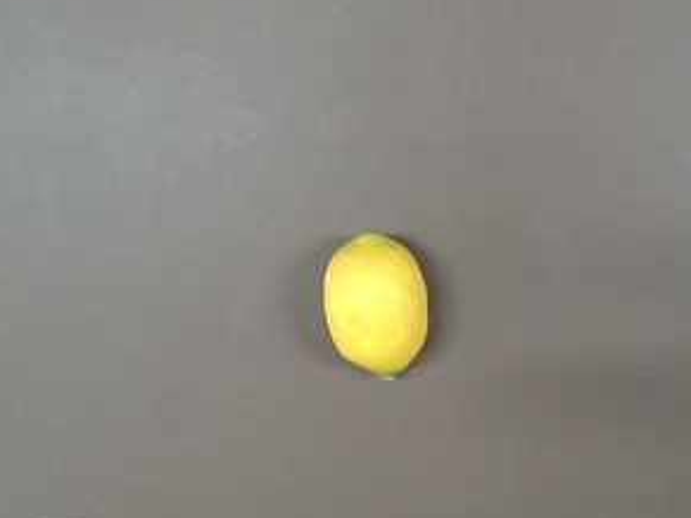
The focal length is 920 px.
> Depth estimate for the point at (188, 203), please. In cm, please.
60.3
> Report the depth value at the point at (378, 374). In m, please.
0.603
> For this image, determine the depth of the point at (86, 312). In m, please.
0.613
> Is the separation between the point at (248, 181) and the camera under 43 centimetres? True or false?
False
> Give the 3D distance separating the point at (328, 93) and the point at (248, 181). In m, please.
0.077
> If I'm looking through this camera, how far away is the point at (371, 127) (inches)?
23.2
